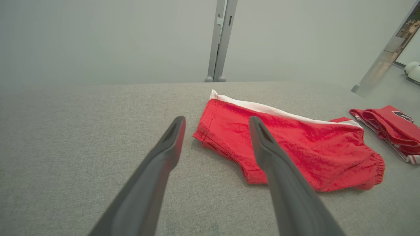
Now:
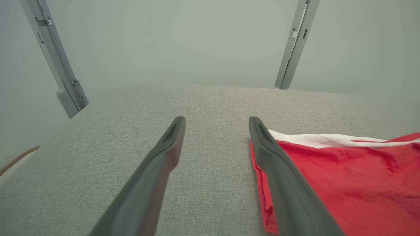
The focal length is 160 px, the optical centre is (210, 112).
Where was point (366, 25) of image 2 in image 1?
[284, 12]
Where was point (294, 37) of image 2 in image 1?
[219, 24]
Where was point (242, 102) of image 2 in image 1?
[159, 105]
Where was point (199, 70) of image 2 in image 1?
[119, 62]
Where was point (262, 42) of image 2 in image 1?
[187, 29]
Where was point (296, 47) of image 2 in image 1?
[223, 34]
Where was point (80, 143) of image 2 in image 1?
out of view
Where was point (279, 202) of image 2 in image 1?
on the gripper
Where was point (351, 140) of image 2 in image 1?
hidden
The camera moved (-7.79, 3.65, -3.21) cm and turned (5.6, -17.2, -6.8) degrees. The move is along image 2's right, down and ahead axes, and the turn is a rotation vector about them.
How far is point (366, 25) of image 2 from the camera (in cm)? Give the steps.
Match in image 1: (284, 12)
Lens distortion: too large to triangulate
Depth by eye: about 58.9 cm
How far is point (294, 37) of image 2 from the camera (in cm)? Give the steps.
Match in image 1: (219, 24)
Lens distortion: small
Corrected for the turn = (219, 24) rotated by (-5.6, 17.2, 6.8) degrees = (278, 43)
Parallax in x = 278 - 294 = -16 px
Pixels from centre = 278 - 210 = 68 px
Depth = (focal length * move right - pixels from centre * move ahead) / parallax = (160 * (-7.79) - 68 * (-3.21)) / (-16) = (-1246.4 - (-218.28)) / (-16) = -1028.12 / (-16) = 64.3 cm
